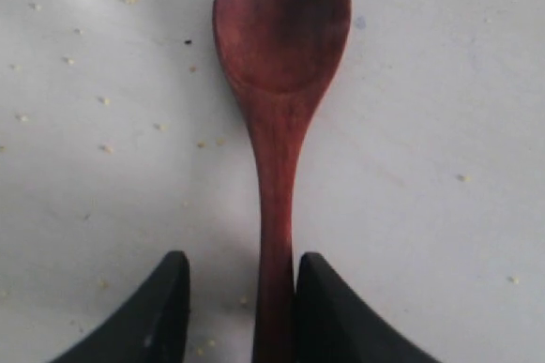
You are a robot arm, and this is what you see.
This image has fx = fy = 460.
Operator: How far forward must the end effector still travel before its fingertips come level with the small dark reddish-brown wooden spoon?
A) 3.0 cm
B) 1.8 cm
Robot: A
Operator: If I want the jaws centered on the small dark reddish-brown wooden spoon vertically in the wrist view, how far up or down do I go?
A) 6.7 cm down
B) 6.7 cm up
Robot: B
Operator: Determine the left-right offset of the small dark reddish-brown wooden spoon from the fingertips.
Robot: 1.0 cm right
